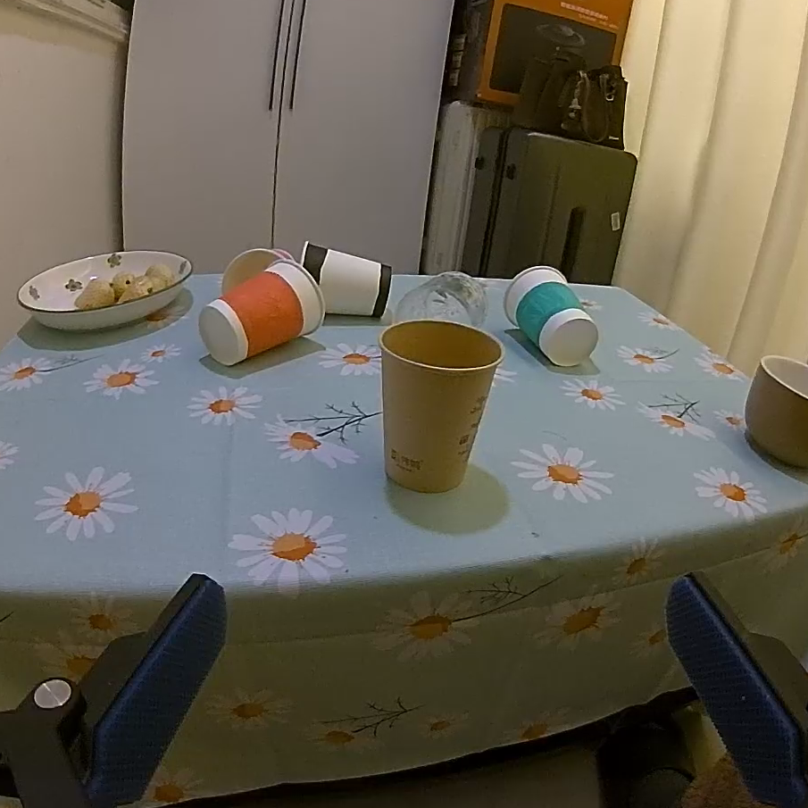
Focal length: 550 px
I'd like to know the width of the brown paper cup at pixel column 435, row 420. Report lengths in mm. 57 millimeters
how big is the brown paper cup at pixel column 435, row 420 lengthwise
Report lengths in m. 0.104 meters
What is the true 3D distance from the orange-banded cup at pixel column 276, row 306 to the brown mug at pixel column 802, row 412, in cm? 44.5 centimeters
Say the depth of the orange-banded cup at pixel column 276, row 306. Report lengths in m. 0.438 meters
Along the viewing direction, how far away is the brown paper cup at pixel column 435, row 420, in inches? 11.9 inches
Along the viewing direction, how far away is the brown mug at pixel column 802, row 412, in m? 0.386 meters
